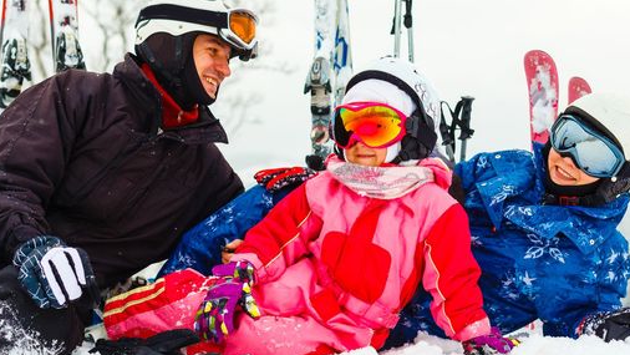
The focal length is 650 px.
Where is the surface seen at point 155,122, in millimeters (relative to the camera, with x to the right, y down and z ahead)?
(-609, -208, 2475)

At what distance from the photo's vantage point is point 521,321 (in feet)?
8.28

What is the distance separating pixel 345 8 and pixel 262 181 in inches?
82.5

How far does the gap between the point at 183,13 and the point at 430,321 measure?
1.54m

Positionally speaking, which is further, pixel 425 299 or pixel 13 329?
pixel 425 299

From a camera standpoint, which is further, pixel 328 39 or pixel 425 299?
pixel 328 39

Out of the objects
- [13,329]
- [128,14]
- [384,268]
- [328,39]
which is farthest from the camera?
[128,14]

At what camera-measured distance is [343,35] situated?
14.5 ft

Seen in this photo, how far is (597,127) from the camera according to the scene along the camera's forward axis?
92.7 inches

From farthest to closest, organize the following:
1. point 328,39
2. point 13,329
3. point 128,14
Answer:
point 128,14 > point 328,39 > point 13,329

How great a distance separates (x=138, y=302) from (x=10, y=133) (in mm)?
718

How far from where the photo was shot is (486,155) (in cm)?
272

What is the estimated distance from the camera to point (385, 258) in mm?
2219

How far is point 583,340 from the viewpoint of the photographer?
2195 mm

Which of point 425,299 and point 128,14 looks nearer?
point 425,299

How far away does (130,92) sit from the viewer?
2.49m

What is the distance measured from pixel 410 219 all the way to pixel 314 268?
38 cm

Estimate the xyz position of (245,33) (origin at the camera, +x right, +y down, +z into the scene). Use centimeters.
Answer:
(-28, -59, 265)

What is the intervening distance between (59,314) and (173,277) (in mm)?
435

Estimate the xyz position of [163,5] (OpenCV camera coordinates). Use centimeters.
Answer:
(-61, -69, 260)

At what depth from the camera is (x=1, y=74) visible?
13.4ft

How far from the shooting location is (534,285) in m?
2.42

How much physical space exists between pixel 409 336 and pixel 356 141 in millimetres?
811
